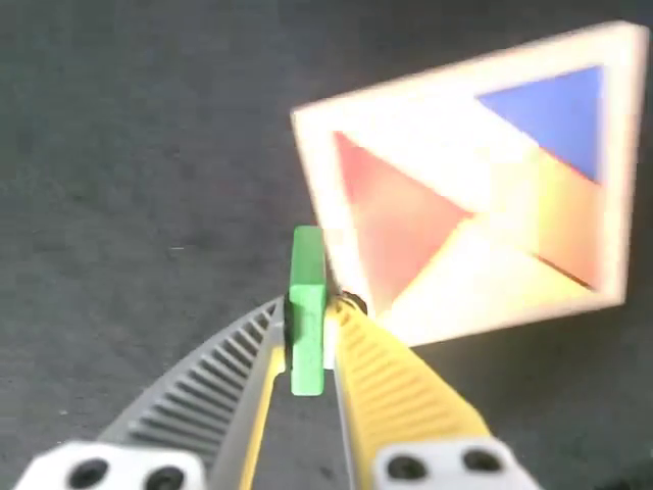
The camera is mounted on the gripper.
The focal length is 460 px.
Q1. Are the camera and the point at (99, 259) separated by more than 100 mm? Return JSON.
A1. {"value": true}

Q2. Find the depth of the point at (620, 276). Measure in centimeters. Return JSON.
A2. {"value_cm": 20.3}

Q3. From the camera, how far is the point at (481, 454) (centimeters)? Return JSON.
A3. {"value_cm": 7.4}

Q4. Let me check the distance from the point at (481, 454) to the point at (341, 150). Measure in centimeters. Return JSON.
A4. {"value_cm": 12.4}

